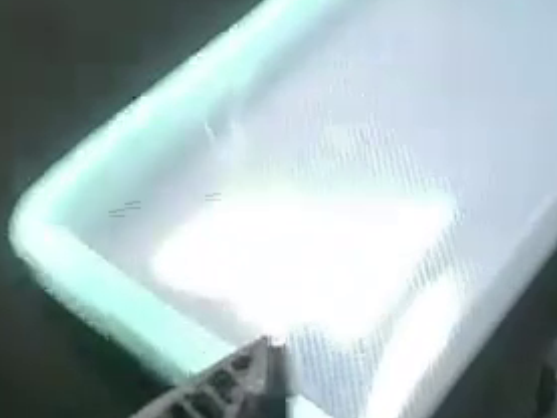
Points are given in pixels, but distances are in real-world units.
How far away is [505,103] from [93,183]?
12.6cm

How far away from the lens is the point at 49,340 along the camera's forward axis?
0.825 ft

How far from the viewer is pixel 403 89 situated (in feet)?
0.945

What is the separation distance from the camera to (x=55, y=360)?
0.247 m

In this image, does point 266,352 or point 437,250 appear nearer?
point 266,352

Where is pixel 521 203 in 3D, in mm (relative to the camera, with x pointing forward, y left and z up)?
(256, -69, 2)

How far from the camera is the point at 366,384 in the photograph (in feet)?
0.749

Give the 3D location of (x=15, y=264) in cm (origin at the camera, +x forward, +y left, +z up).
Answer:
(26.9, 7.5, -1.6)

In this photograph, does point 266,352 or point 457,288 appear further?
point 457,288

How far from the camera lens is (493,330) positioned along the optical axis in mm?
236

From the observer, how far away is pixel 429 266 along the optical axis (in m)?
0.247

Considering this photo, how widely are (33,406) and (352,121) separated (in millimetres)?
124

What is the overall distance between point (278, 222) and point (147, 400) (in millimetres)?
62

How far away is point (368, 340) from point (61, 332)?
0.084 m

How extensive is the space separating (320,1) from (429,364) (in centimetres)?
14.4

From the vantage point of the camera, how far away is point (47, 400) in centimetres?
24.0

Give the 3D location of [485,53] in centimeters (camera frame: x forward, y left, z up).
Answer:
(29.3, -6.7, 5.0)

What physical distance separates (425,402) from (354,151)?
0.289 feet

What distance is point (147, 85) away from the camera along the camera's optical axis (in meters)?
0.310

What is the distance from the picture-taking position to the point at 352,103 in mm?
287
